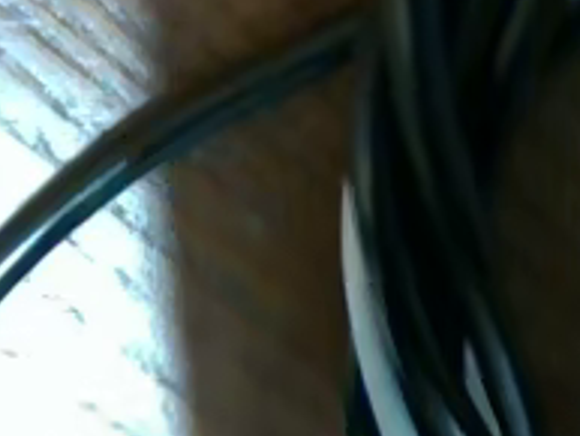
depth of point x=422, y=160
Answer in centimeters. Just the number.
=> 8.3
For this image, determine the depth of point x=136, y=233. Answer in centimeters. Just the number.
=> 9.5
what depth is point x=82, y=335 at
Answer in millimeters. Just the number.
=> 99
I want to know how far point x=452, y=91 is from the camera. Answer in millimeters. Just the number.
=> 83
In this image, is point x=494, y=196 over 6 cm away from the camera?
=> yes
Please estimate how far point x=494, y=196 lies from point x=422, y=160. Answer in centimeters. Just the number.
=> 1.0
